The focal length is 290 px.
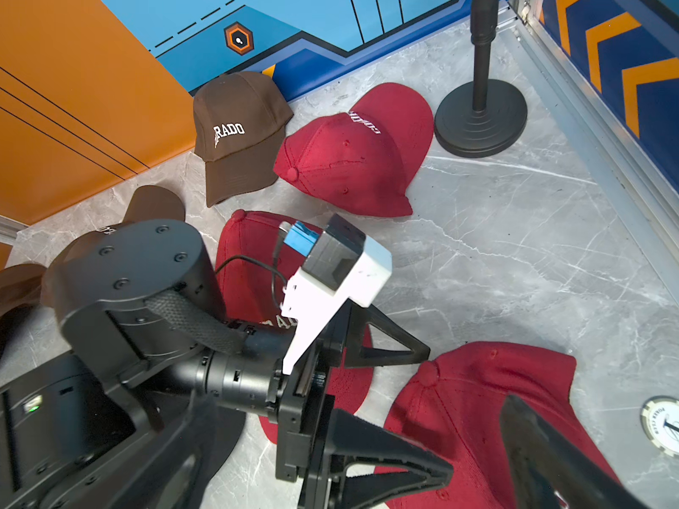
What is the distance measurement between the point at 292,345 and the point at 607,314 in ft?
0.96

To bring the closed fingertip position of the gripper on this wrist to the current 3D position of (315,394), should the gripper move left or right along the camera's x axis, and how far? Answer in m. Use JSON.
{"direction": "left", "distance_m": 0.021}

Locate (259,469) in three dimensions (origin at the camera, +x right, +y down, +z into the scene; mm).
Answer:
(-87, 223, 329)

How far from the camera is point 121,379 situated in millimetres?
163

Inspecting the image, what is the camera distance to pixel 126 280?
14.7 cm

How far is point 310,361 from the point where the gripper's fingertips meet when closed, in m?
0.09

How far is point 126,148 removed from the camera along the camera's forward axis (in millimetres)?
613

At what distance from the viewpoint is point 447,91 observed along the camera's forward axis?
16.30 inches

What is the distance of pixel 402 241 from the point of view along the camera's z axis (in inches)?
14.08

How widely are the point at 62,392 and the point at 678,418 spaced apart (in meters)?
0.43

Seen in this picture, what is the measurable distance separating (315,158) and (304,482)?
0.27m

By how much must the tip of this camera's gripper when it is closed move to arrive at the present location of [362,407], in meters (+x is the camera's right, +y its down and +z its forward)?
(0.019, 0.105, 0.213)

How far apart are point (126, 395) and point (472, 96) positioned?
452 millimetres

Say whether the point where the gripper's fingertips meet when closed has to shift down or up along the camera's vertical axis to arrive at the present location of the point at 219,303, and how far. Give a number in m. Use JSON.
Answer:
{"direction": "up", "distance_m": 0.021}

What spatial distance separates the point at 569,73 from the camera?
0.40 metres

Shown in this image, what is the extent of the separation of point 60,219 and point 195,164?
0.38m

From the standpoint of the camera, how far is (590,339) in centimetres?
25.3

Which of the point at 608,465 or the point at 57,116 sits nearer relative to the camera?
the point at 608,465

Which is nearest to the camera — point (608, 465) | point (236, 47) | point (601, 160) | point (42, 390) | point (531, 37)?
point (42, 390)

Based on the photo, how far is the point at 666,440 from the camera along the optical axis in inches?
8.37

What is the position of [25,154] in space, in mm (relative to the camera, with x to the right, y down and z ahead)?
(-611, -183, 594)

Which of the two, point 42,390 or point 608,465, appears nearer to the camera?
point 42,390

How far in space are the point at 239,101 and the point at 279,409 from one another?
17.54 inches

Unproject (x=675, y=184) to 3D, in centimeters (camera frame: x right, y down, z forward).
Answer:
(38.6, -7.5, 30.1)

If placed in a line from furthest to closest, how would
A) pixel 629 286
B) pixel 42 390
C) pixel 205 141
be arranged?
pixel 205 141 > pixel 629 286 > pixel 42 390

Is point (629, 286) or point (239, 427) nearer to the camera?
point (629, 286)

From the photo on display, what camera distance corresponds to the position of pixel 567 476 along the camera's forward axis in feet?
0.21
